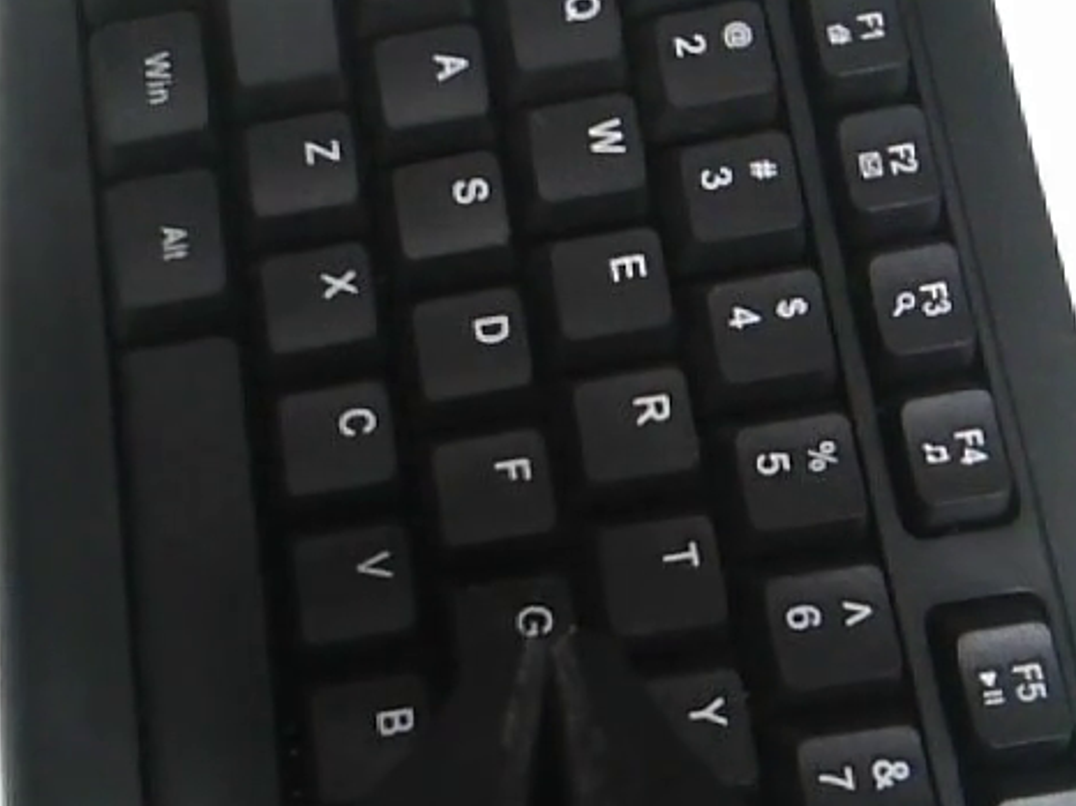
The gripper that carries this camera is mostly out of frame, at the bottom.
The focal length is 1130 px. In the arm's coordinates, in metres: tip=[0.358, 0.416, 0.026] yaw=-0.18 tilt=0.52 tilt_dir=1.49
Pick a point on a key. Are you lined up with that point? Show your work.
Key: pixel (864, 779)
Spot straight below the gripper: (550, 756)
Gap right in the image ≈ 0.036 m
Gap up in the image ≈ -0.002 m
Image right, in the arm's axes = (cos(yaw), sin(yaw)) = (cos(-0.18), sin(-0.18)) = (0.984, -0.179)
Image up, in the arm's axes = (-sin(yaw), cos(yaw)) = (0.179, 0.984)
Move = gap right × image right + gap up × image up = 0.036 × (0.984, -0.179) + (-0.002) × (0.179, 0.984) = (0.035, -0.008) m
New position = tip + move = (0.358, 0.416) + (0.035, -0.008) = (0.393, 0.408) m
Distance to move = √(0.035² + (-0.008)²) = 0.036 m
Lined up (within 0.02 m)? 0.036 ≥ 0.02, so no
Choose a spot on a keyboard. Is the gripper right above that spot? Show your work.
Keyboard: pixel (596, 287)
Spot straight below the gripper: (550, 756)
Gap right in the image ≈ 0.005 m
Gap up in the image ≈ 0.059 m
Image right, in the arm's axes = (cos(yaw), sin(yaw)) = (cos(-0.18), sin(-0.18)) = (0.984, -0.179)
Image up, in the arm's axes = (-sin(yaw), cos(yaw)) = (0.179, 0.984)
Move = gap right × image right + gap up × image up = 0.005 × (0.984, -0.179) + 0.059 × (0.179, 0.984) = (0.015, 0.057) m
New position = tip + move = (0.358, 0.416) + (0.015, 0.057) = (0.373, 0.473) m
Distance to move = √(0.015² + 0.057²) = 0.059 m
Lined up (within 0.02 m)? 0.059 ≥ 0.02, so no
